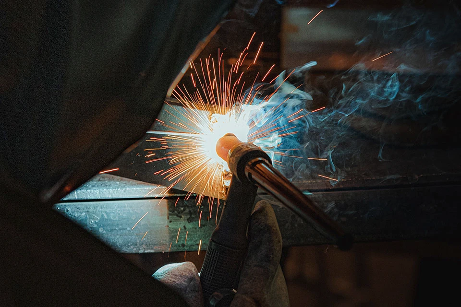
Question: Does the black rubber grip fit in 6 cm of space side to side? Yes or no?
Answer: yes

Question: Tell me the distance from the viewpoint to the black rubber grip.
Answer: ~35.2 cm

